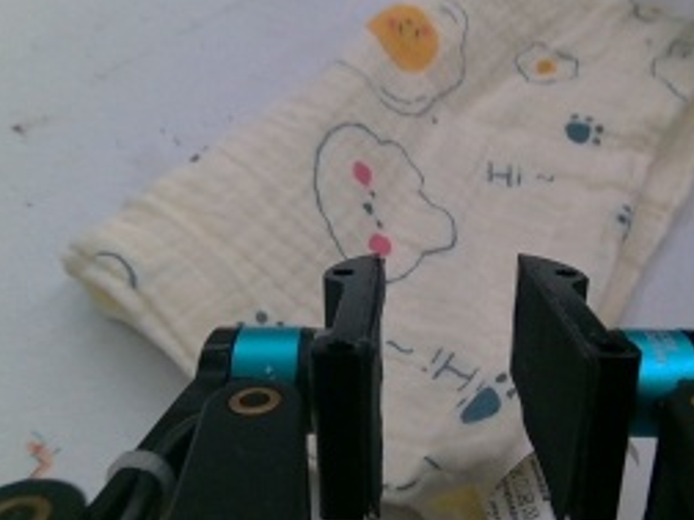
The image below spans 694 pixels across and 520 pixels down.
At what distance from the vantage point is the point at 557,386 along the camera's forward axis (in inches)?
3.23

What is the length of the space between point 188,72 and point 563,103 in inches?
6.43

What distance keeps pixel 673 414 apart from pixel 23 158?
0.746ft

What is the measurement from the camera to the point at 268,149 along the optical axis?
8.20 inches

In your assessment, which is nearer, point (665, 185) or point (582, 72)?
point (665, 185)

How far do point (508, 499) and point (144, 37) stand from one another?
255mm

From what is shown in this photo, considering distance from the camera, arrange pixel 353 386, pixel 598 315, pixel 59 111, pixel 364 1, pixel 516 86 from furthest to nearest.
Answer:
pixel 364 1 → pixel 516 86 → pixel 59 111 → pixel 598 315 → pixel 353 386

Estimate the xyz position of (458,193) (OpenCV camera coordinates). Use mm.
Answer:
(41, -24, 219)

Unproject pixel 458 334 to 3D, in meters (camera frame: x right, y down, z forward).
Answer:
(0.033, 0.022, 0.175)

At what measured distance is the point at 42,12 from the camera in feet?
0.962

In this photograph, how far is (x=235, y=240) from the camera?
0.189m

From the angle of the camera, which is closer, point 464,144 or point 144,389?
point 144,389

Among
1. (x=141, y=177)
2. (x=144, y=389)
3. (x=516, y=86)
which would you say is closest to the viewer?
(x=144, y=389)

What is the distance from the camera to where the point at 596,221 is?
8.34 inches

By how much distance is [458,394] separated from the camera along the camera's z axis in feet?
0.517

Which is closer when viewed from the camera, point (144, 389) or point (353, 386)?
point (353, 386)

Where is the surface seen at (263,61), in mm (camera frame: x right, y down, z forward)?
(-37, -88, 272)

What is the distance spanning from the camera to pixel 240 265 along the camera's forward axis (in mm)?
186

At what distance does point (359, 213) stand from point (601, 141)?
113 mm

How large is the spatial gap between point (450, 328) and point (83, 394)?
0.103 m

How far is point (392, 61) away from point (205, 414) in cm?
20.2

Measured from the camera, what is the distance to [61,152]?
0.227m

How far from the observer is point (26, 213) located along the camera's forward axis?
0.206 meters
